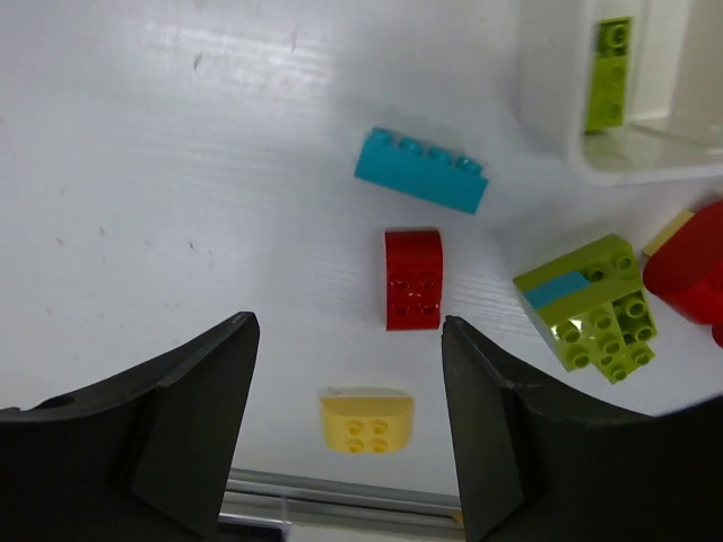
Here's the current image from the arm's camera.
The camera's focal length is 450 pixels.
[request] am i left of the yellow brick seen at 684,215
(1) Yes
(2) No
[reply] (1) Yes
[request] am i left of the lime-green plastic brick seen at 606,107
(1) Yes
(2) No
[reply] (1) Yes
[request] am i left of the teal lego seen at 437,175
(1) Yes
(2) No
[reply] (1) Yes
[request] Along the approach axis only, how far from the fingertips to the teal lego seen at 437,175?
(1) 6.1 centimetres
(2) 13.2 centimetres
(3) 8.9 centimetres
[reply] (3) 8.9 centimetres
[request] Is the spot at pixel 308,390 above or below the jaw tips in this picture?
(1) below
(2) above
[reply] (1) below
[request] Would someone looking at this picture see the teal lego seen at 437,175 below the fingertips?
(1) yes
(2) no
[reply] (2) no
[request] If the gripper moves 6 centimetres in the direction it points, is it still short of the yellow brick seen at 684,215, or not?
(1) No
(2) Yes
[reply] (2) Yes
